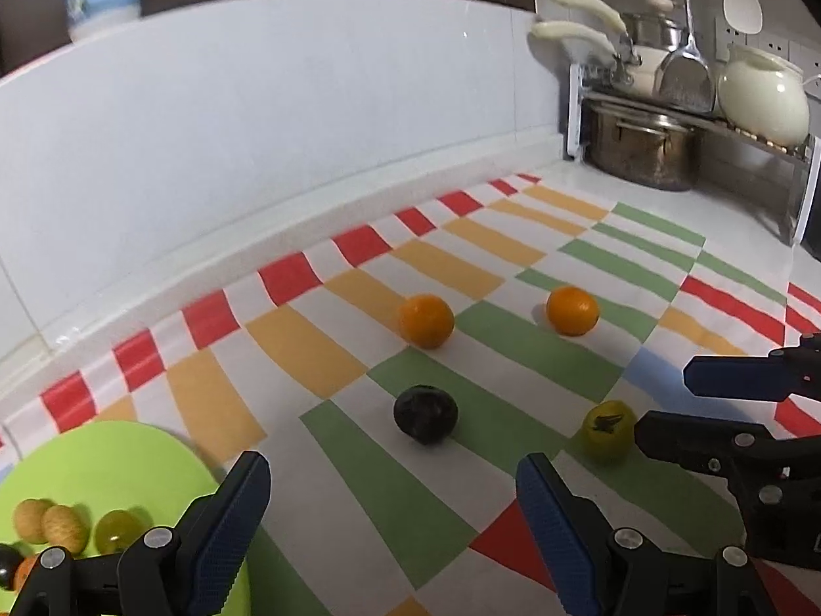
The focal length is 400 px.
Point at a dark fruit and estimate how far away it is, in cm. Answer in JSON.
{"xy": [424, 411], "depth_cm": 18.6}
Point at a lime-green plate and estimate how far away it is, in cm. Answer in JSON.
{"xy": [100, 467], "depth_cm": 18.1}
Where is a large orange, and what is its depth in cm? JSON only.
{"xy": [570, 307], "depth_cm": 23.4}
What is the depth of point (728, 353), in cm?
21.4
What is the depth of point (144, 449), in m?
0.184
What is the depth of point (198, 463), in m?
0.173
